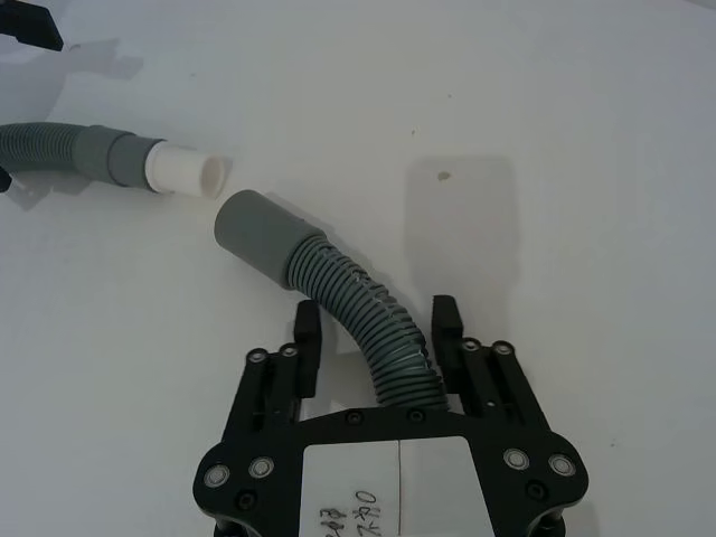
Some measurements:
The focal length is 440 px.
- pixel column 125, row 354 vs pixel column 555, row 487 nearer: pixel column 555, row 487
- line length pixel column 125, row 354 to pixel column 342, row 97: 0.146 meters
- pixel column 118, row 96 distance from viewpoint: 0.233 meters
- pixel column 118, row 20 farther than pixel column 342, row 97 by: 0.054 meters
